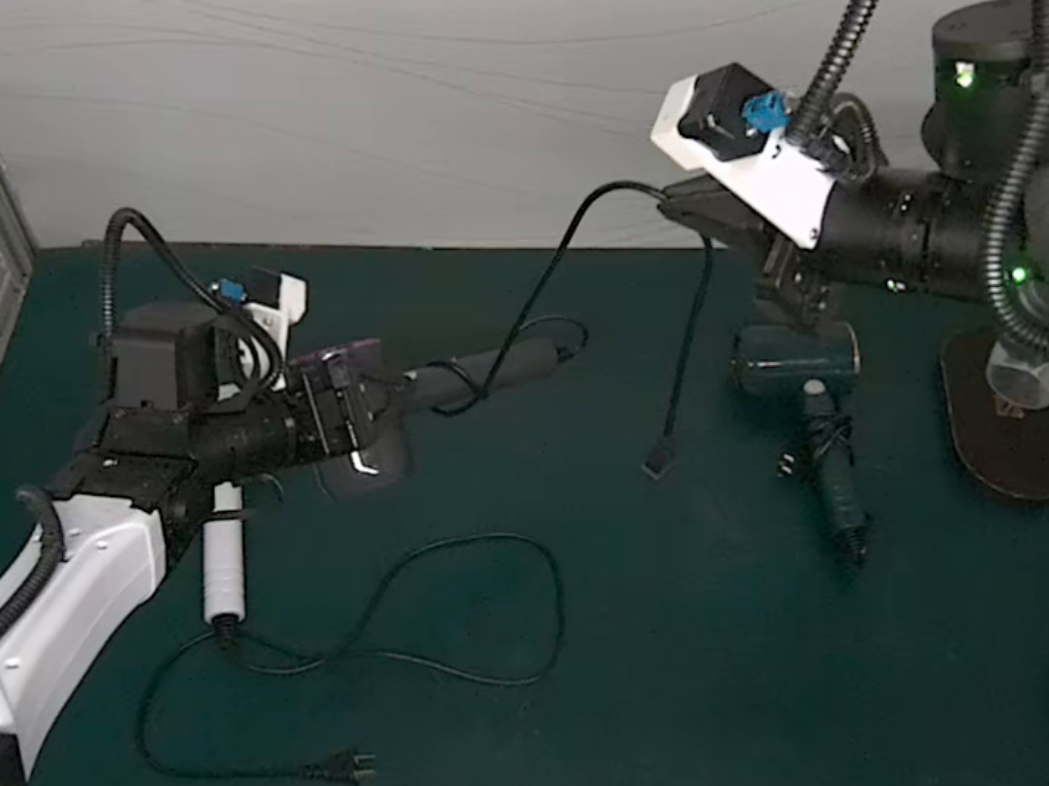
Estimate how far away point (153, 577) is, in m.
0.61
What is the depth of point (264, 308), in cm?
77.7
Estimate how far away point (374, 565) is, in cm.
98.4
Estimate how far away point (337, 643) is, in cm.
93.3
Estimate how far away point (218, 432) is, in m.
0.73
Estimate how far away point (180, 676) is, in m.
0.92
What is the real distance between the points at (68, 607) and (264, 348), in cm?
26.6
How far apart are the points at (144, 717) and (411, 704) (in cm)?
22.1
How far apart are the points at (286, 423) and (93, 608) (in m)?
0.23
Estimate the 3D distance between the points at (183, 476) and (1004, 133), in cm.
47.0
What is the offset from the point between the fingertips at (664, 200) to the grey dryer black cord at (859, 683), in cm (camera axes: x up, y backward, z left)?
-36.4, -33.2, -21.8
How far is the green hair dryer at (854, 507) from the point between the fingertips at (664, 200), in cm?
52.1
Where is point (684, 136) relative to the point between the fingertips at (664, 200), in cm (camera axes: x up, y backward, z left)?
1.1, 12.0, 1.0
